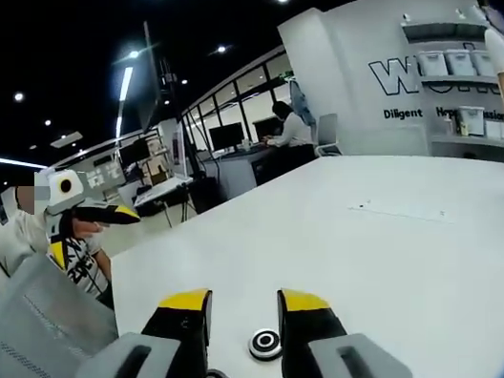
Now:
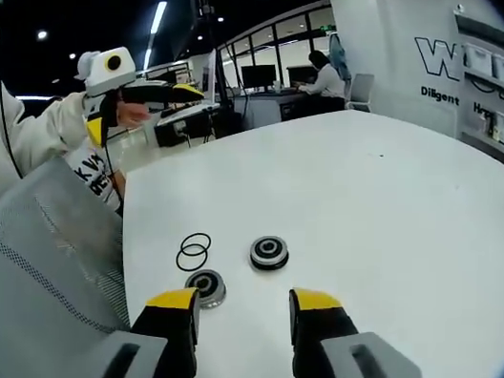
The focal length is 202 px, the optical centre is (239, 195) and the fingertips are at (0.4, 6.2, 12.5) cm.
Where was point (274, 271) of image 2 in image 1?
[274, 361]
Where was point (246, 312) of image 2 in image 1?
out of view
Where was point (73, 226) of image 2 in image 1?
[68, 323]
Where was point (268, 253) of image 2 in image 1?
[266, 347]
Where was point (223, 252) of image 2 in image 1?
[225, 347]
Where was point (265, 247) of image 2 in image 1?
[263, 341]
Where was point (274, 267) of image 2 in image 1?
[273, 357]
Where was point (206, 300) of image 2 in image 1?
out of view
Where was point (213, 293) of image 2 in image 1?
out of view
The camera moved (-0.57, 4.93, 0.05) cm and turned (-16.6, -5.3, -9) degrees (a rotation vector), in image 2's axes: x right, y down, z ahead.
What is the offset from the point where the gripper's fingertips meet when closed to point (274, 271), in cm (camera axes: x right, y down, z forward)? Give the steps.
In image 1: (274, 361)
Lens distortion: too large to triangulate
Depth by eye ≈ 20.9 cm
Right of the camera ≈ 3.8 cm
Down from the camera ≈ 8.4 cm
From the fingertips = (right, down, depth) − fingertips = (3.8, 8.4, 20.9) − (0.4, 6.2, 12.5) = (3.4, 2.2, 8.4) cm
Would closing now pinch that exact spot? no
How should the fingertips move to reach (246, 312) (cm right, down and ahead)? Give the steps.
In image 1: out of view, so can't triangulate
Depth by eye ≈ 17.1 cm
Right of the camera ≈ 0.7 cm
Down from the camera ≈ 11.3 cm
From the fingertips = (right, down, depth) − fingertips = (0.7, 11.3, 17.1) − (0.4, 6.2, 12.5) = (0.3, 5.1, 4.6) cm
Would closing now pinch that exact spot? no
